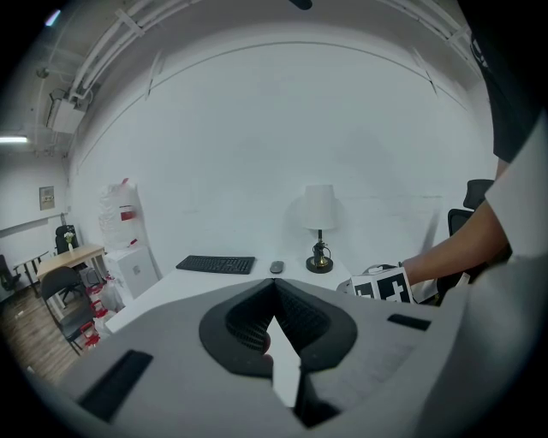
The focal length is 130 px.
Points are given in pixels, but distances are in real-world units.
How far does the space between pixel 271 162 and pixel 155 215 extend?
861 mm

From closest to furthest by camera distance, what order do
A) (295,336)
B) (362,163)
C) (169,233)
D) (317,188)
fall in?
(295,336) → (317,188) → (362,163) → (169,233)

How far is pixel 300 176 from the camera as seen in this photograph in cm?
59.9

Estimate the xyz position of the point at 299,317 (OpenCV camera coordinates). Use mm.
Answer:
(17, 67, 72)

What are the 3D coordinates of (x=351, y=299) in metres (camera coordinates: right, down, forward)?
(0.050, 0.053, 0.067)

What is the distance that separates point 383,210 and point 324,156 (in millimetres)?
445

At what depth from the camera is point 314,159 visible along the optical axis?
0.578m

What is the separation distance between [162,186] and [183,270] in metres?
0.550

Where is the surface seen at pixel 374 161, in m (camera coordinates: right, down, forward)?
(0.533, -0.298, 0.547)

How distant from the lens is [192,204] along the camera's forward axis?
674mm

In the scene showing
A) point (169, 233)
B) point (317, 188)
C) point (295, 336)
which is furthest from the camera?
point (169, 233)

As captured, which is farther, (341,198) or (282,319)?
(341,198)

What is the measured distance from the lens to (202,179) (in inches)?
25.26

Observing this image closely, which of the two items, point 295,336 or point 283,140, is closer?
point 295,336

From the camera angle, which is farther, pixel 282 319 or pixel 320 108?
pixel 320 108

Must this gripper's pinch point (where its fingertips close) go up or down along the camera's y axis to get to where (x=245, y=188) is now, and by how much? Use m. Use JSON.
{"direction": "up", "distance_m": 0.200}

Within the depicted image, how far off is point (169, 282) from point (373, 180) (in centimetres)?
114.8

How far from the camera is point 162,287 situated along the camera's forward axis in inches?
17.43

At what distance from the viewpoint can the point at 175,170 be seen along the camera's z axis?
2.125ft

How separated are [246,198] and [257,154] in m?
0.230

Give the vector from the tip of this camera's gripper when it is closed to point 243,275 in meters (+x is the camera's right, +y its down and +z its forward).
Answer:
(-0.149, 0.217, 0.457)

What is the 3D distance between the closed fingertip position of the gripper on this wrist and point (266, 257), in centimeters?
60.3

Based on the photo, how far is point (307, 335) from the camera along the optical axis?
0.064 m

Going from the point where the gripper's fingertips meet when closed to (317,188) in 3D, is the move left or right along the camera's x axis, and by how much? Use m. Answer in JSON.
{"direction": "right", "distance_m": 0.166}

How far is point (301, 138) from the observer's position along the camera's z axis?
56.4cm

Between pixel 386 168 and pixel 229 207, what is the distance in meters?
0.879

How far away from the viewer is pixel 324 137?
1.812 feet
